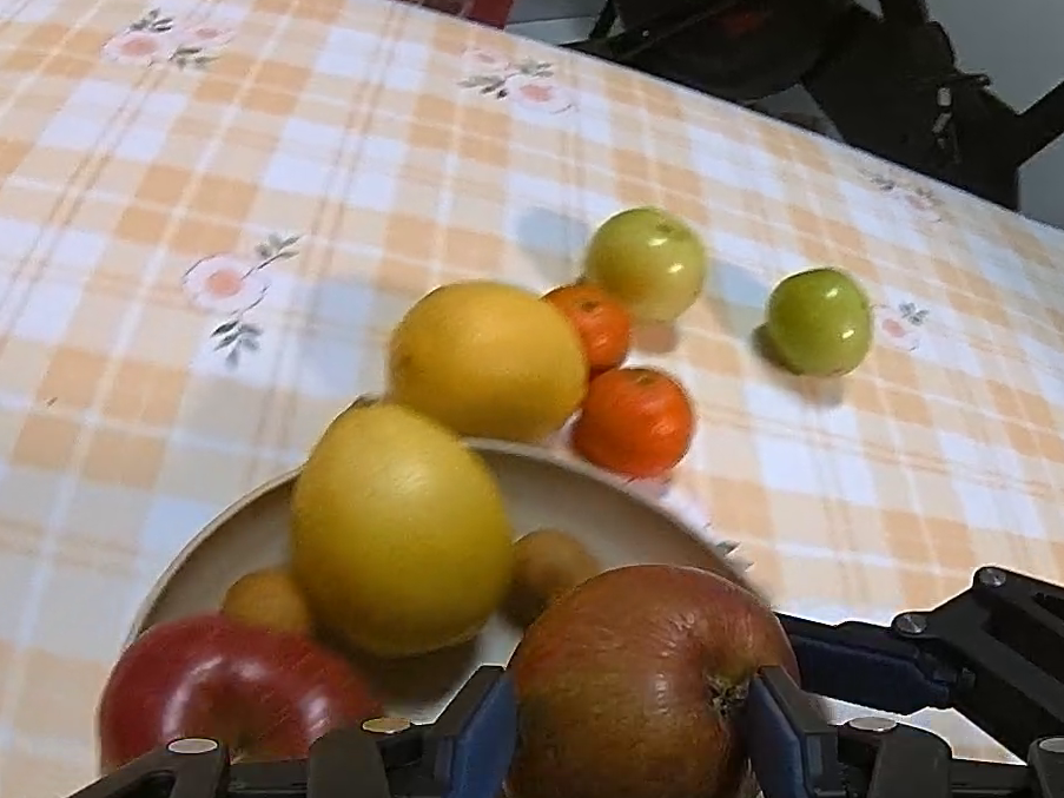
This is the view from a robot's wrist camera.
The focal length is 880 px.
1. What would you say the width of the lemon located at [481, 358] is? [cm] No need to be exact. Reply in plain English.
A gripper closing on the lemon located at [481, 358] needs an opening of about 6 cm.
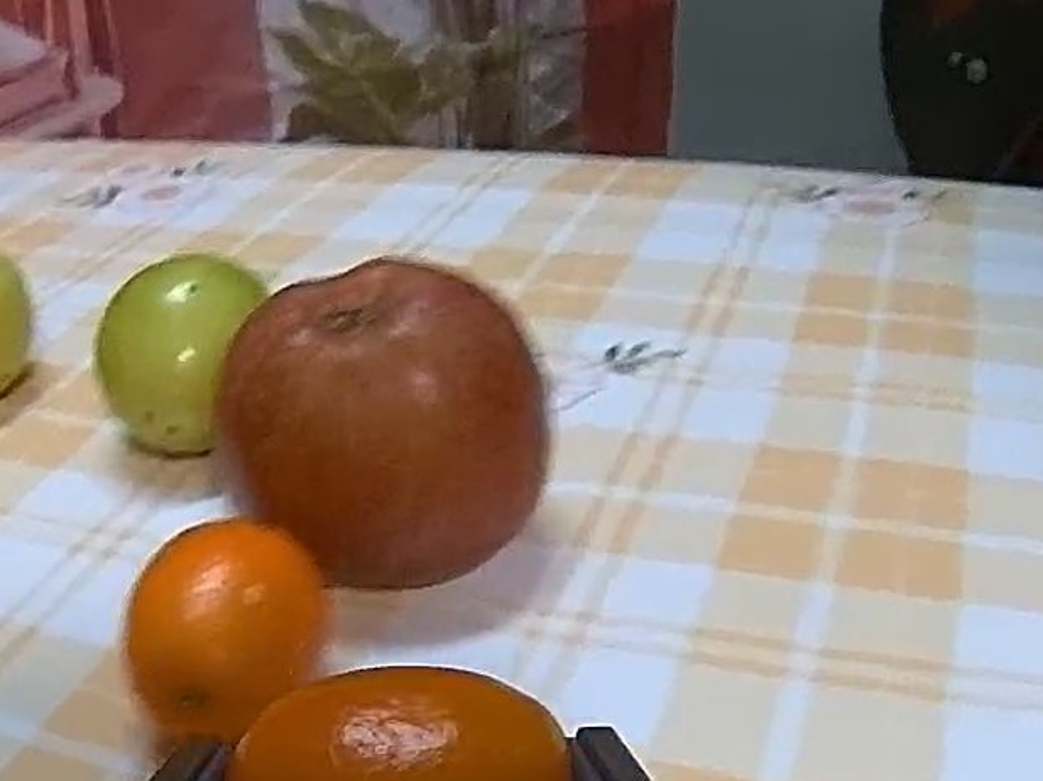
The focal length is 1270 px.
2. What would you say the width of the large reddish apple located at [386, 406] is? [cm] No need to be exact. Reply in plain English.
A gripper closing on the large reddish apple located at [386, 406] needs an opening of about 6 cm.
